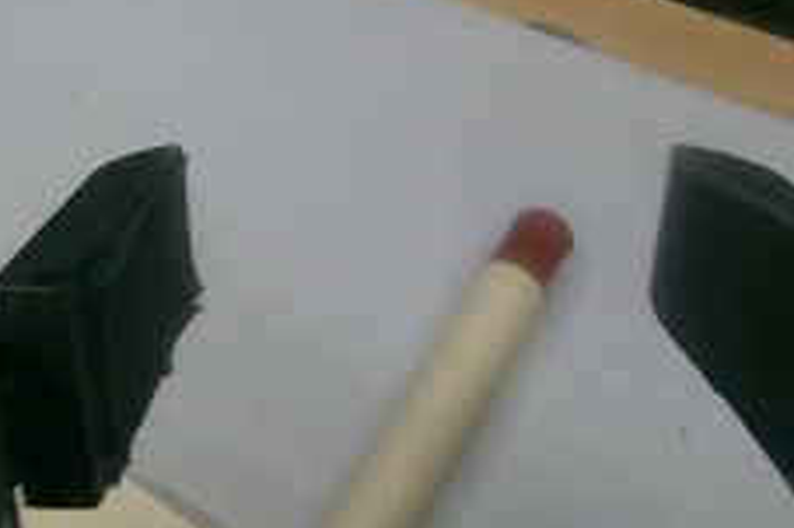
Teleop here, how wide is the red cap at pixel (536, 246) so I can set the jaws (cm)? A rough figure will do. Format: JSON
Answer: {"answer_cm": 2}
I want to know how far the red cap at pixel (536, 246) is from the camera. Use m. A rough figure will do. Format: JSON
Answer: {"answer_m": 0.24}
